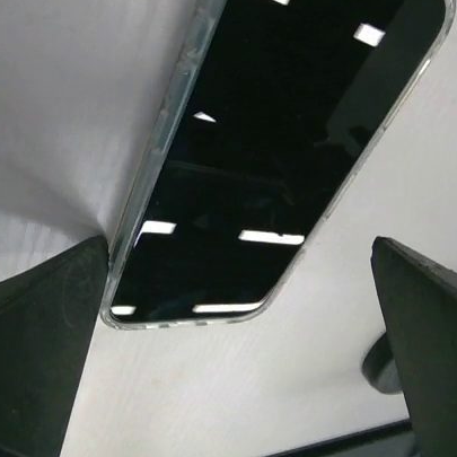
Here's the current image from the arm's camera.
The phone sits 134 mm from the camera.
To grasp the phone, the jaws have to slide right.
